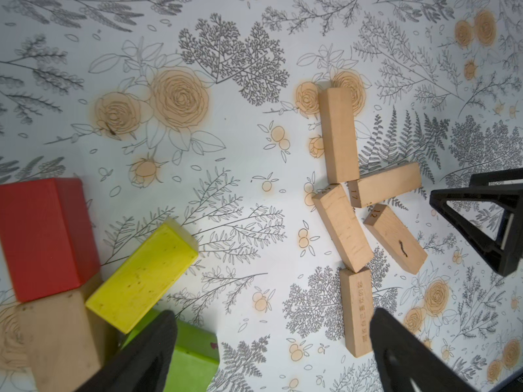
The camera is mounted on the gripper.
Give me the side offset to the yellow block at 141,281, measured from the fingertips. Answer in mm.
Answer: left by 76 mm
Left or right: where is the slanted tan block at 333,206 relative to the jaws?
Answer: right
Compute the distance along the gripper's forward axis from the finger tips to the yellow block at 141,281. Answer in mm.
Answer: about 32 mm
